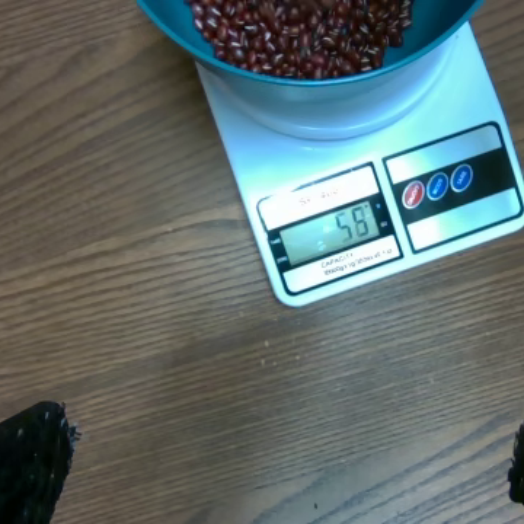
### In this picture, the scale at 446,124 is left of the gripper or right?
Right.

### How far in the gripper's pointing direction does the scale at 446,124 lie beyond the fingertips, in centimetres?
19.6 cm.

